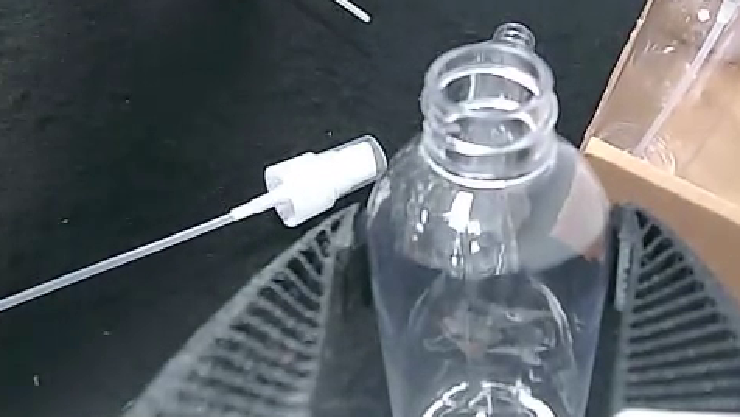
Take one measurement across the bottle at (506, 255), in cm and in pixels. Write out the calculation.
Real size: about 3.9 cm
Edge pixels: (371, 258), (606, 253)
Size in pixels = sqrt((606 - 371)^2 + (258 - 253)^2) = 235 px
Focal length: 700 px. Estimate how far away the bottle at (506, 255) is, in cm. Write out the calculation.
Distance = focal length * real size / size in pixels = 700 * 3.9 / 235 = 11.6 cm
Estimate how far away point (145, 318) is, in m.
0.24
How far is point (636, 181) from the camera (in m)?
0.24
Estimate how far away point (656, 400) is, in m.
0.09
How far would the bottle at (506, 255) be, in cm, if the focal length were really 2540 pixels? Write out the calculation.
Distance = focal length * real size / size in pixels = 2540 * 3.9 / 235 = 42.2 cm
